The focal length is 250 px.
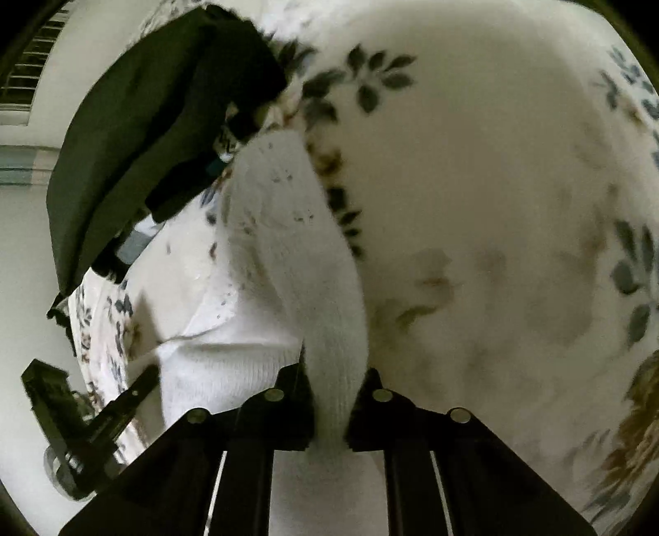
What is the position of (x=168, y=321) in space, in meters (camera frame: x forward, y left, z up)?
(0.186, 0.134, -0.033)

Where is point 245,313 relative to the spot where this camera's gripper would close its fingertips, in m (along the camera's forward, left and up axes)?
(0.004, 0.045, 0.020)

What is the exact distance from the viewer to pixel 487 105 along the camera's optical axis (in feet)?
0.266

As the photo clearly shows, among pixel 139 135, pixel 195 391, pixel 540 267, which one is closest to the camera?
pixel 540 267

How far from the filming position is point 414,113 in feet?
0.317

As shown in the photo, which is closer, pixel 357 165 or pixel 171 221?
pixel 357 165

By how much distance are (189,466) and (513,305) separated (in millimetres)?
126

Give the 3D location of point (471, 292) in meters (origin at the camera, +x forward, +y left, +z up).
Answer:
(0.093, -0.060, -0.004)

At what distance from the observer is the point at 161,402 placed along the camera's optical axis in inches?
6.86

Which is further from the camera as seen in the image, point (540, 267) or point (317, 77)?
point (317, 77)

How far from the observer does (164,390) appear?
17.1 centimetres

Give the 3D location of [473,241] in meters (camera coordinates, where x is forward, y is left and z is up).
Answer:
(0.091, -0.061, 0.017)

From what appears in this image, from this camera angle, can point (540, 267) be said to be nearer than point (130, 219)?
Yes

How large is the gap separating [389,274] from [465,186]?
5.2 centimetres

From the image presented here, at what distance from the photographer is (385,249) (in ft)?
0.354

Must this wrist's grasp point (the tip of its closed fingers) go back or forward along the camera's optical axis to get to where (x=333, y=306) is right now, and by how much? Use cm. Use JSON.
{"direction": "back", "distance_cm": 2.8}

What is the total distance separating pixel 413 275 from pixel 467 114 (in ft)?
0.272

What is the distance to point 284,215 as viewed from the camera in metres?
0.107

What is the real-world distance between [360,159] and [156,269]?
19.2 centimetres

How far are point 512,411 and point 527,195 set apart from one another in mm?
97

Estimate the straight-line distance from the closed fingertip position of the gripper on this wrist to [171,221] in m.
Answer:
0.164

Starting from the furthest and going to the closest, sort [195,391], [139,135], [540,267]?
[195,391] > [139,135] > [540,267]

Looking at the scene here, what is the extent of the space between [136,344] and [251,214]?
23.3 centimetres

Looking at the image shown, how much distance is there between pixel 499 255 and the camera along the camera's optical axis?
8.7cm

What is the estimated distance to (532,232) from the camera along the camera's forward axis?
0.259 ft

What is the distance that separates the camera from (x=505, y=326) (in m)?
0.086

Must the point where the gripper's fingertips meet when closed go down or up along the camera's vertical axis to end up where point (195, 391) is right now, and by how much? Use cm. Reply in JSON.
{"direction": "down", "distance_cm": 3.7}
